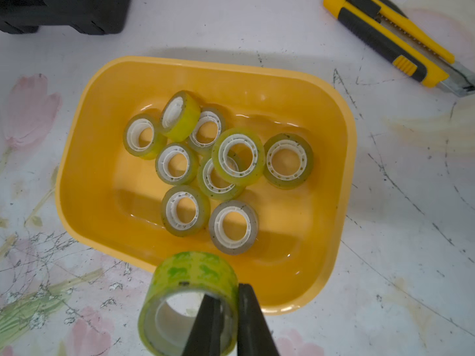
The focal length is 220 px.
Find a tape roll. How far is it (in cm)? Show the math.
Position in the image: (141, 122)
Edges: (127, 124), (160, 150)
Span in the image = sqrt((160 - 127)^2 + (150 - 124)^2) = 42 px
True span ≈ 4.9 cm
Depth = focal length * true span / span in the image = 220 * 4.9 / 42 = 25.7 cm
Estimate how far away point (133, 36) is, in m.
0.298
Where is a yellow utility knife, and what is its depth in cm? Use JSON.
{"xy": [366, 12], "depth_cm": 20.5}
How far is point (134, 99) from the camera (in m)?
0.256
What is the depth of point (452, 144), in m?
0.189
